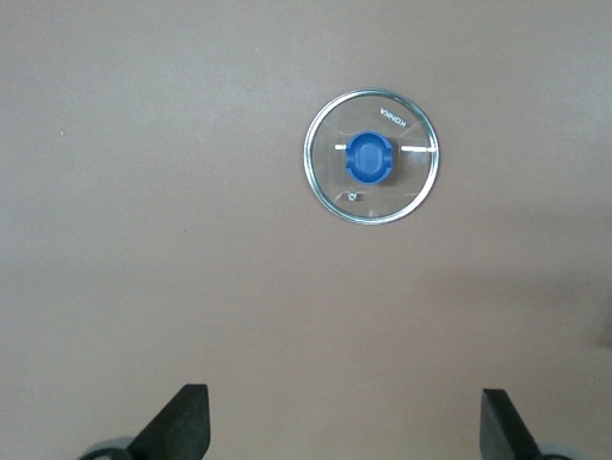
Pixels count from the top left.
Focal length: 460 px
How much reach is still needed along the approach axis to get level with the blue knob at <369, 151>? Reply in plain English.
Along the gripper's pointing direction, the blue knob at <369, 151> lies ahead of the fingertips by 15.4 inches.
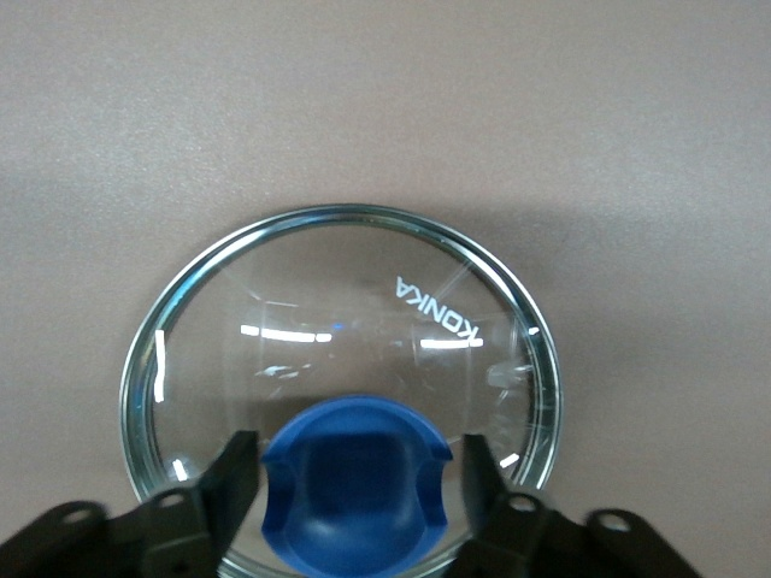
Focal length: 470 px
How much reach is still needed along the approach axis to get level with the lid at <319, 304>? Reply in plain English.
Along the gripper's pointing direction, the lid at <319, 304> lies ahead of the fingertips by 0.8 inches.
